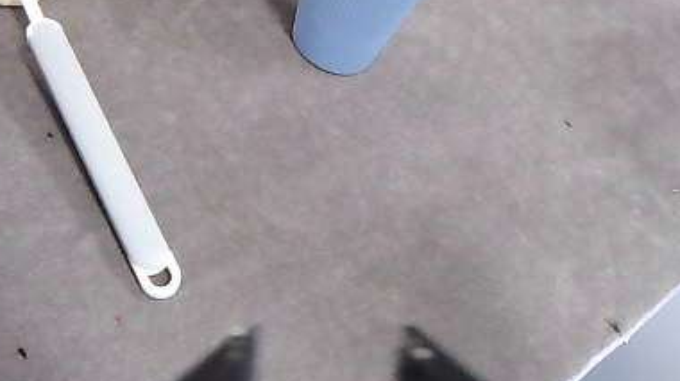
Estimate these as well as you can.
**Question:** How far ahead, along the approach direction, is the handle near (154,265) from the gripper fingers?
a: 9.1 in
b: 13.3 in
**Answer:** a

**Question:** Based on this wrist cam shot, is the handle left of where the TCP is now?
a: Yes
b: No
**Answer:** a

